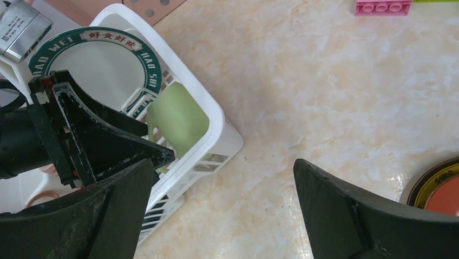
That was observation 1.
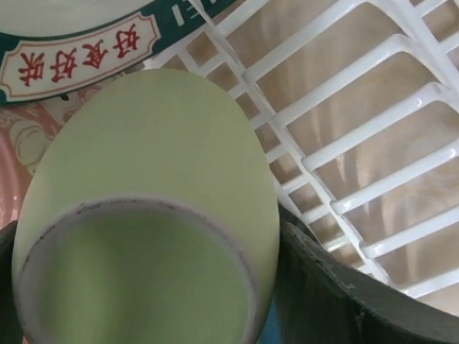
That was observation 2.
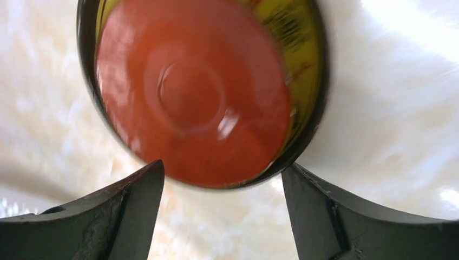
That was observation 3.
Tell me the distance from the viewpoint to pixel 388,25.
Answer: 105 millimeters
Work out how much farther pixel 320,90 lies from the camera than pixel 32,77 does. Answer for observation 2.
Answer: 65 millimeters
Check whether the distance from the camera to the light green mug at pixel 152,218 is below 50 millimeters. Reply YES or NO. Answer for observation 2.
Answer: NO
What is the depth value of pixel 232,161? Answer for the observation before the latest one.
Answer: 122 millimeters
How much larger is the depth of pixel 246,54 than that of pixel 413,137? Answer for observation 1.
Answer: 127 millimeters
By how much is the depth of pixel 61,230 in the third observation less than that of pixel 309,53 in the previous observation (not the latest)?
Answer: 184 millimeters
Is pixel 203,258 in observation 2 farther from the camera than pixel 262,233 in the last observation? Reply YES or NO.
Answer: NO
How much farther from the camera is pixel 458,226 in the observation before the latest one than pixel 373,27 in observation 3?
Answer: 141 millimeters
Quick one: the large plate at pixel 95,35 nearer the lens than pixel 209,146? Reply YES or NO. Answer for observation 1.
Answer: NO
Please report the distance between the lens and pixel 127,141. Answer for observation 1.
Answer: 208 millimeters
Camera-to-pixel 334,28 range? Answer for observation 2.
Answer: 233 millimeters
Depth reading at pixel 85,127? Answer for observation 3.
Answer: 205 millimeters
